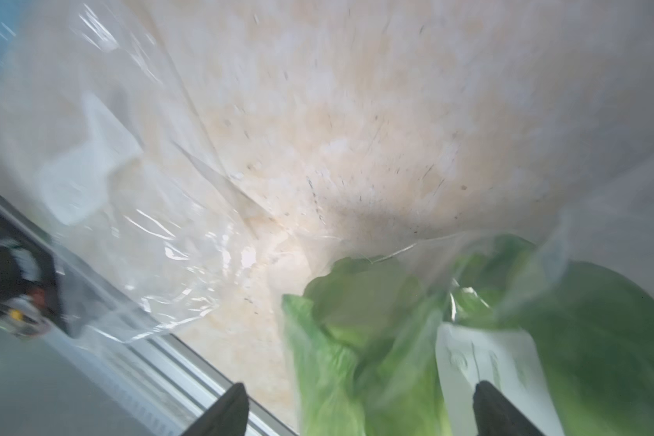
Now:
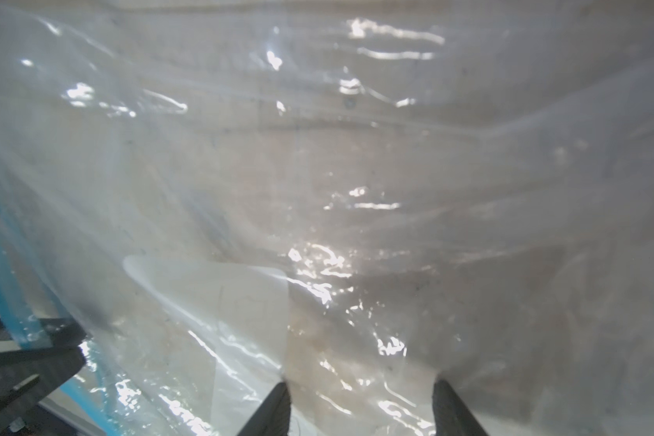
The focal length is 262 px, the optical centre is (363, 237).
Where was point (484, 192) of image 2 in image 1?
[498, 226]
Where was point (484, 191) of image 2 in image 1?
[498, 226]
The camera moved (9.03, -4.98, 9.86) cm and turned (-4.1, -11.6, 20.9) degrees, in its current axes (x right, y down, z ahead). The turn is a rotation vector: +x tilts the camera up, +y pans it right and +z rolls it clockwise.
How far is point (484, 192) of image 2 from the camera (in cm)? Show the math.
Same point in image 1: (498, 226)
Lens distortion: small
With the camera's turn undone = (498, 226) rotated by (4.1, 11.6, -20.9) degrees = (556, 139)
Parallax in x = 556 − 484 = 72 px
Pixels from centre = 556 − 363 = 193 px
Depth = (focal length × move right − pixels from centre × move ahead) / parallax = (262 × 9.03 − 193 × 9.86) / 72 = (2365.86 − 1902.98) / 72 = 462.88 / 72 = 6.4 cm
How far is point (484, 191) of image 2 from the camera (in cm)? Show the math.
Same point in image 1: (498, 226)
Lens distortion: small
With the camera's turn undone = (498, 226) rotated by (4.1, 11.6, -20.9) degrees = (556, 139)
Parallax in x = 556 − 484 = 72 px
Pixels from centre = 556 − 363 = 193 px
Depth = (focal length × move right − pixels from centre × move ahead) / parallax = (262 × 9.03 − 193 × 9.86) / 72 = (2365.86 − 1902.98) / 72 = 462.88 / 72 = 6.4 cm
